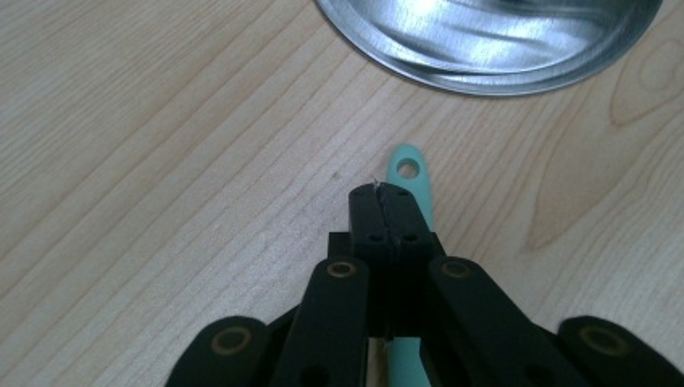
Prompt: Guess how far the spot at pixel column 118, row 234 is from the lens.
A. 24.1 cm B. 11.9 cm C. 48.9 cm
Response: B.

Prompt: Find the depth of the teal handle at column 408, row 173.
A. 7.7 cm B. 19.8 cm C. 12.4 cm
Response: C.

Prompt: How distant is the teal handle at column 408, row 173 from the spot at pixel column 112, row 205?
A. 4.9 cm B. 10.5 cm
Response: B.

Prompt: Taking depth into account, what's the distance between the spot at pixel column 118, row 234 and the spot at pixel column 70, row 84?
A. 16.2 cm B. 10.1 cm C. 6.3 cm D. 4.0 cm
Response: C.

